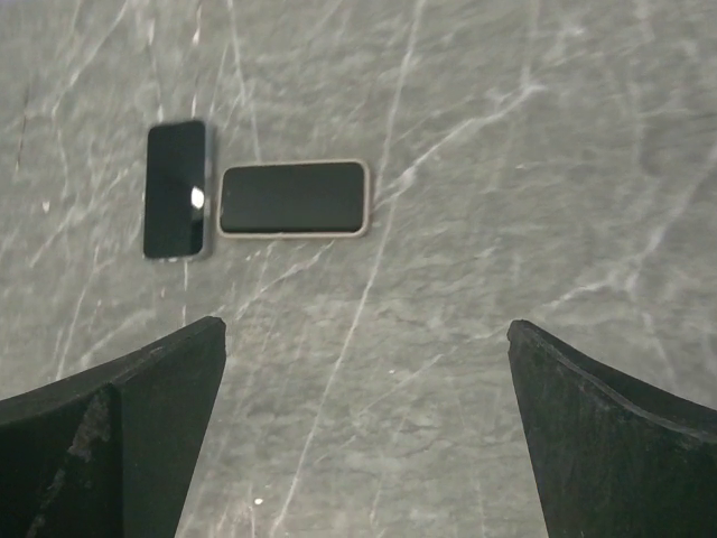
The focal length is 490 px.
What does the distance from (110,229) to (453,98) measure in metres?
0.384

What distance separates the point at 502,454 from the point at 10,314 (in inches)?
21.06

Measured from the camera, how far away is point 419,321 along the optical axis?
438 mm

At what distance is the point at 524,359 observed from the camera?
0.431ft

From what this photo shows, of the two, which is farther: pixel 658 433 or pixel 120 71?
pixel 120 71

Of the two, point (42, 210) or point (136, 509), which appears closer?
point (136, 509)

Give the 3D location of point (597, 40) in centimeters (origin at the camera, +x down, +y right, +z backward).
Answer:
(-21.1, 22.1, -43.4)

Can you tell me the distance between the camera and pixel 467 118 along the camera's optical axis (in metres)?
0.454

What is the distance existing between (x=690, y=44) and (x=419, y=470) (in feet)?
1.466

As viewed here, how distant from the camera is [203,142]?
0.507 m

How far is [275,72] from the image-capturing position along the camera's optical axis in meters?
0.513

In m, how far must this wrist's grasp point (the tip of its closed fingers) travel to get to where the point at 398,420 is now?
0.305

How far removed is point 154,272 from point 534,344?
467 mm

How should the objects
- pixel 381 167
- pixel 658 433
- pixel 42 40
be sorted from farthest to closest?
pixel 42 40 → pixel 381 167 → pixel 658 433

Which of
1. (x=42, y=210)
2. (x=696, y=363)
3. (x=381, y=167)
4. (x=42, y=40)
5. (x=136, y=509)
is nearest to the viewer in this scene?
(x=136, y=509)

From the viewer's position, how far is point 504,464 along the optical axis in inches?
15.84

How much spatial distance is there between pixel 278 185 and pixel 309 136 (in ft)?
0.198

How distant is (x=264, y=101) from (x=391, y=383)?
12.37 inches

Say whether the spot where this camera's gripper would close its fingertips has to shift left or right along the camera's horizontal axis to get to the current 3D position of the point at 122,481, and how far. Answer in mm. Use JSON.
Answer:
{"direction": "left", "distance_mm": 47}

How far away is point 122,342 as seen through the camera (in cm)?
51.0

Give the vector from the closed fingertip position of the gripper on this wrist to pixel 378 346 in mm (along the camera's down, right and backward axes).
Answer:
(53, 17, -294)

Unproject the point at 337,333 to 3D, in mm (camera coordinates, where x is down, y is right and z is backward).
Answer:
(60, -19, -455)

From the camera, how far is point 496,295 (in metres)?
0.424

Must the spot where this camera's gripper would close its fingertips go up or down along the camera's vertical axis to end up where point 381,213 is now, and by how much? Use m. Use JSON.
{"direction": "up", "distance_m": 0.071}

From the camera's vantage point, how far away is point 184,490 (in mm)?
121

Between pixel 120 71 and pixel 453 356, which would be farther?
pixel 120 71

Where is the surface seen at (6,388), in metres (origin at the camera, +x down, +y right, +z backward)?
(0.128, -0.377, -0.537)
